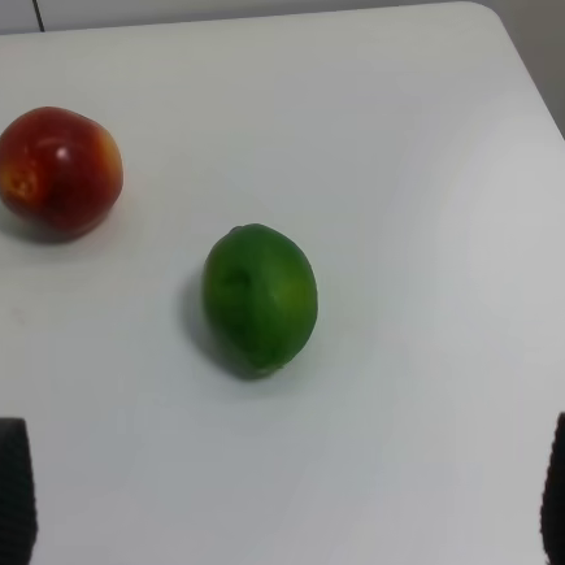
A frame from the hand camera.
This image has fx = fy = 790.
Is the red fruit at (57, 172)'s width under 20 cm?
yes
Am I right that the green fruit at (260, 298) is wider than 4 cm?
yes
